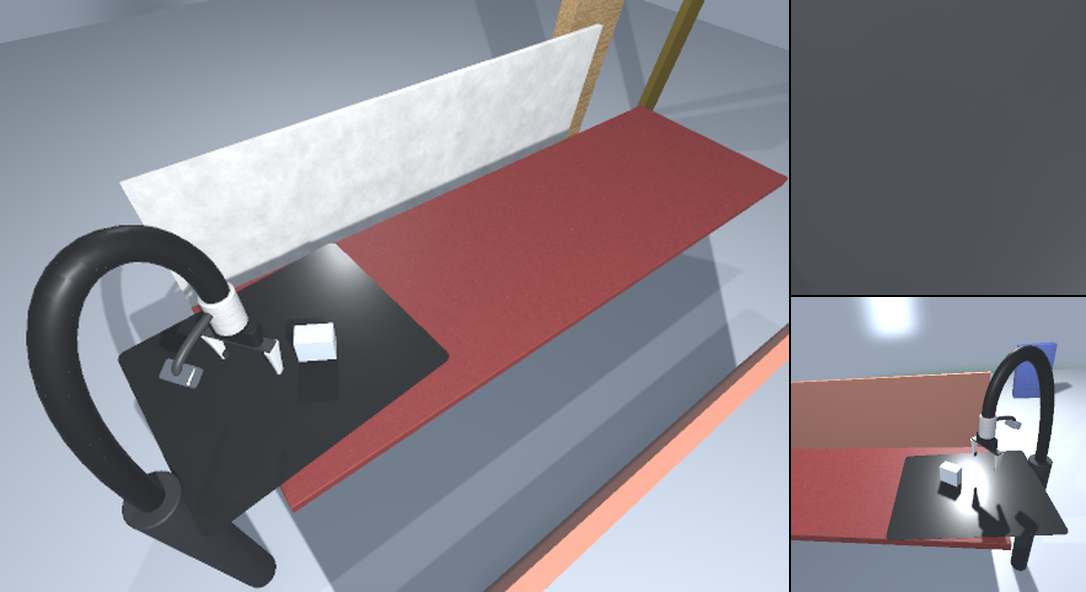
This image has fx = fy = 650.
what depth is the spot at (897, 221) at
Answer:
22.9 cm.
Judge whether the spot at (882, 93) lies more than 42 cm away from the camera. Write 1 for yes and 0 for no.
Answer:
0
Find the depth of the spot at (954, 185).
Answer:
22.1 cm.
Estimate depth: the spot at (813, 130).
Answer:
21.9 cm.
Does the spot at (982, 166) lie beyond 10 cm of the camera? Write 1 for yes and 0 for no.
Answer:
1
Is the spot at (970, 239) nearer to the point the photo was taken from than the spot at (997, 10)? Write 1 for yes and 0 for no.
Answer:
0
